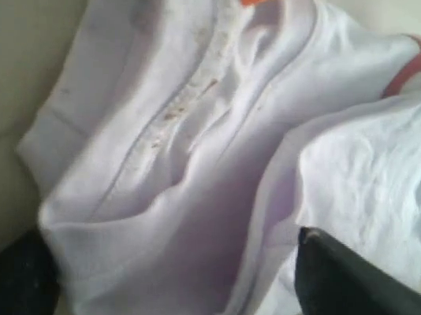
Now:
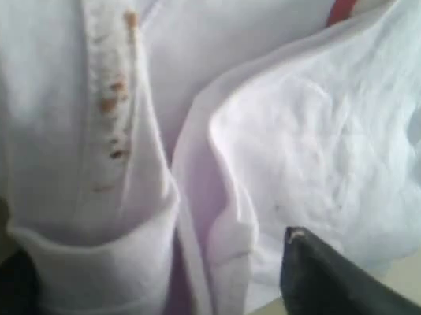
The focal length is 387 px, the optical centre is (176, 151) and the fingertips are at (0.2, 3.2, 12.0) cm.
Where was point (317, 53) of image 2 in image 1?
[375, 117]
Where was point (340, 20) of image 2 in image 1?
[392, 95]
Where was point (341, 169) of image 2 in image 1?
[368, 212]
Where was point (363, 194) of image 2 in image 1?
[380, 237]
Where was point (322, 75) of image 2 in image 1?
[372, 134]
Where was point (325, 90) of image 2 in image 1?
[371, 146]
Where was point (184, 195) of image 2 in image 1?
[264, 200]
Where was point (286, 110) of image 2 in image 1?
[343, 156]
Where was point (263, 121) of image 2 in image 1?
[328, 161]
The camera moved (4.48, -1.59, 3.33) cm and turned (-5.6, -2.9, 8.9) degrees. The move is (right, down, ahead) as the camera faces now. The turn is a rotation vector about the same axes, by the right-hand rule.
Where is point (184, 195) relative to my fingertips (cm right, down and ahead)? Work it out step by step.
In image 1: (264, 200)
Lens distortion: small
With the camera's turn undone = (264, 200) rotated by (5.6, 2.9, -8.9) degrees = (288, 147)
Disparity in x = 288 − 184 = 104 px
Pixels from centre = 288 − 176 = 112 px
Depth = (focal length × move right − pixels from centre × move ahead) ÷ disparity = (387 × 4.48 − 112 × 3.33) ÷ 104 = (1733.76 − 372.96) ÷ 104 = 1360.8 ÷ 104 = 13.1 cm
Right of the camera = (x − centre x) × depth ÷ focal length = (184 − 176) × 13.1 ÷ 387 = 0.3 cm
Down from the camera = (y − centre y) × depth ÷ focal length = (195 − 151) × 13.1 ÷ 387 = 1.5 cm
From the fingertips = (right, down, depth) − fingertips = (0.3, 1.5, 13.1) − (0.2, 3.2, 12.0) = (0.1, -1.7, 1.1) cm
Between the fingers? no
